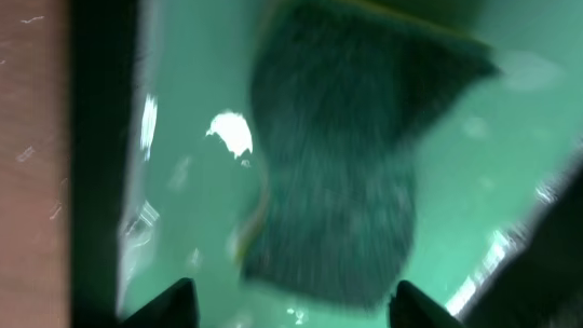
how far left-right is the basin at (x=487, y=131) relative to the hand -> For the basin at (x=487, y=131): 7.8 centimeters to the right.
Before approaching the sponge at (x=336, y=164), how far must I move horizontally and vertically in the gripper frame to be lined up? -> In the tool frame, pointing the fingers straight at the sponge at (x=336, y=164) calls for a shift of 1.6 centimeters to the right and 2.0 centimeters up.
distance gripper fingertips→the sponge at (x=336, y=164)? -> I'd put it at 5.1 centimeters.
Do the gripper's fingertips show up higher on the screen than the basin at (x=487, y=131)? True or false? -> False.
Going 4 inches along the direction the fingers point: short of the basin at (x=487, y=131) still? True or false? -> false
